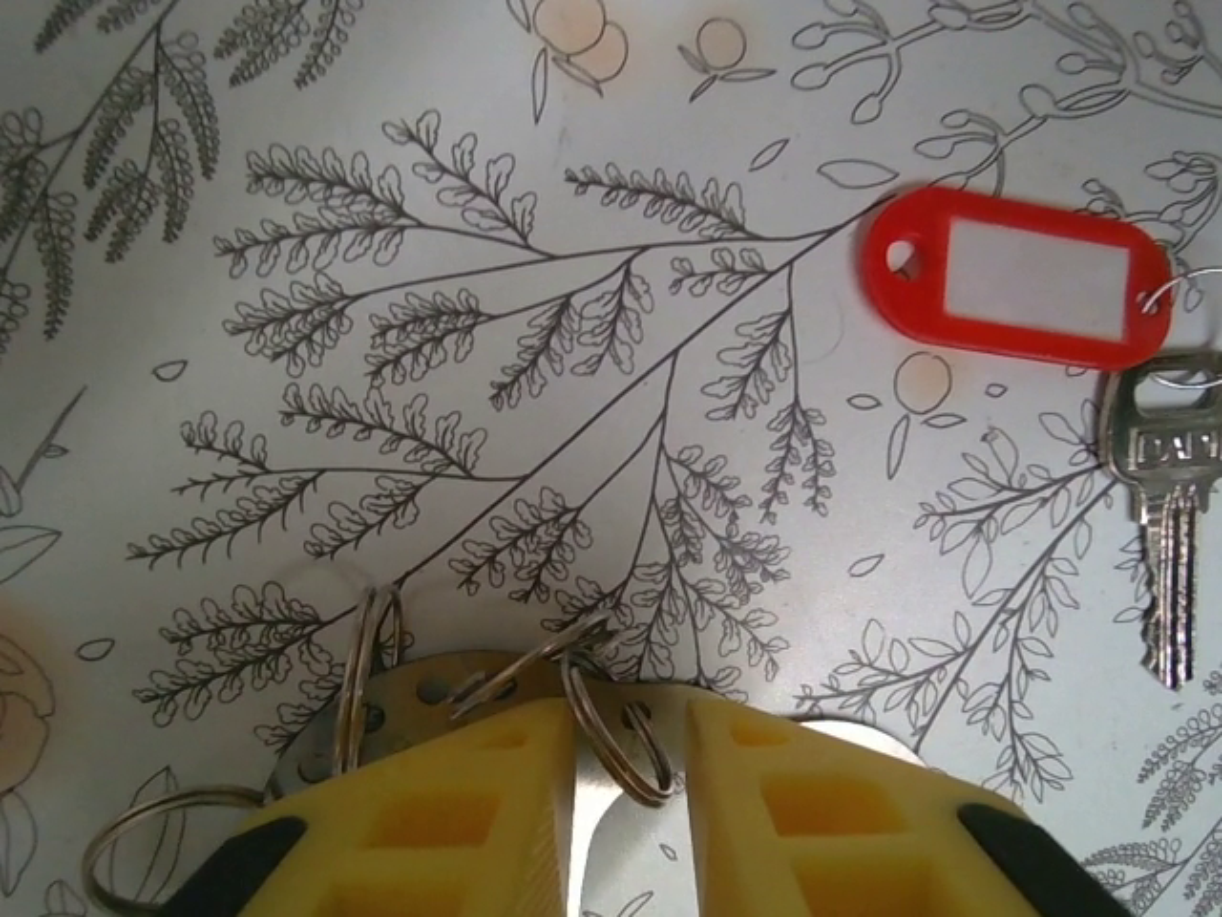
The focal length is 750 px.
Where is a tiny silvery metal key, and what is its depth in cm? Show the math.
Pixel: (1165, 449)
Endpoints: (1160, 356), (1160, 681)
Span in pixels = 681 - 356 = 325 px
True span ~ 5.2 cm
Distance = focal length * true span / span in pixels = 750 * 5.2 / 325 = 12.0 cm
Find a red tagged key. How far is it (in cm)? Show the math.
Pixel: (1012, 277)
Endpoints: (1003, 355), (1031, 204)
Span in pixels = sqrt((1031 - 1003)**2 + (355 - 204)**2) = 154 px
True span ~ 2.2 cm
Distance = focal length * true span / span in pixels = 750 * 2.2 / 154 = 10.7 cm
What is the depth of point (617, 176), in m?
0.100
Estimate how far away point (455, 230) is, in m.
0.098
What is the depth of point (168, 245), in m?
0.093
